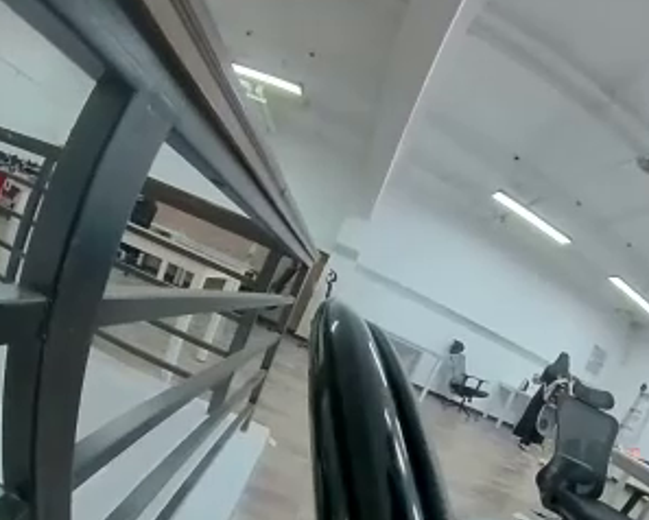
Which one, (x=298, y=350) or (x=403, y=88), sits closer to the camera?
(x=403, y=88)

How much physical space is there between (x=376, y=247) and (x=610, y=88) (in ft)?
12.117

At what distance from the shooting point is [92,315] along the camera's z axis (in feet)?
0.790

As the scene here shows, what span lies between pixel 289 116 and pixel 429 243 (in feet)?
9.763

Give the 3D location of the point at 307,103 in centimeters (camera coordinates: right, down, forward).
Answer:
(-29.2, -224.3, 488.0)

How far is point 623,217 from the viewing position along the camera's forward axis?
3343mm

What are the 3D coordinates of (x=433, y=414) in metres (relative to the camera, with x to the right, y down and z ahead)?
(1.401, 1.977, 3.808)

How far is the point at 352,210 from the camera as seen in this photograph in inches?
200.45

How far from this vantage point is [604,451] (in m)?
1.309

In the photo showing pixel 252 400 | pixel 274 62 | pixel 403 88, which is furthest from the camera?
pixel 274 62

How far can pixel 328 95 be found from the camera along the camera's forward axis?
449.8cm

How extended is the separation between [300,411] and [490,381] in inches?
163.93

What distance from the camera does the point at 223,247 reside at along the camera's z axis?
5.397 metres

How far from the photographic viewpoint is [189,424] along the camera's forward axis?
145.3cm

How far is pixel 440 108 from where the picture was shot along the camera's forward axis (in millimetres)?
3883

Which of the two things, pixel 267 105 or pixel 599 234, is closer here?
pixel 599 234

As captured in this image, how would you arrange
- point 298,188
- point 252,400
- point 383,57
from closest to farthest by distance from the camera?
1. point 252,400
2. point 383,57
3. point 298,188

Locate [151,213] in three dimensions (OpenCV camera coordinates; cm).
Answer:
(-231.0, -70.4, 451.9)

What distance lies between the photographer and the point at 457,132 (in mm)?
4086

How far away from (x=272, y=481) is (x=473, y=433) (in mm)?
3365

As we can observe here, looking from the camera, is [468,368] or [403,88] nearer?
[403,88]

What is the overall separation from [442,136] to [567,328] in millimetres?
3970

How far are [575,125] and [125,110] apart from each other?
3913 millimetres
